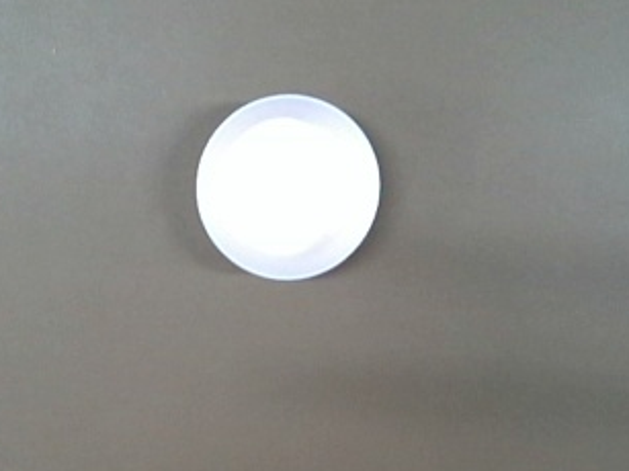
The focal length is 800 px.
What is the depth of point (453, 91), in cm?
54.9
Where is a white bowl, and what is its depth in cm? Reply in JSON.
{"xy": [289, 189], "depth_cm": 55.8}
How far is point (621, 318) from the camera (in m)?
0.58
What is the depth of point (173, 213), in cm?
56.5
